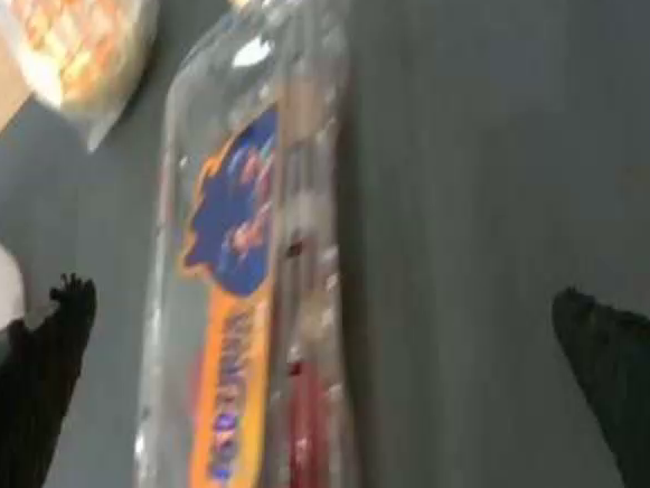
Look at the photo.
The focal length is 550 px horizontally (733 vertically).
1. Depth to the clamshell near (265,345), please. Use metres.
0.200
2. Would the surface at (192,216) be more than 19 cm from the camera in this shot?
yes
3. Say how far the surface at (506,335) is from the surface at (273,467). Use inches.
3.4
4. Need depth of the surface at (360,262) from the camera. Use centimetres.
22.6
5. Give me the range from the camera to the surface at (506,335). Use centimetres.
18.6
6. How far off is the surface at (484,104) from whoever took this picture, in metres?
0.215
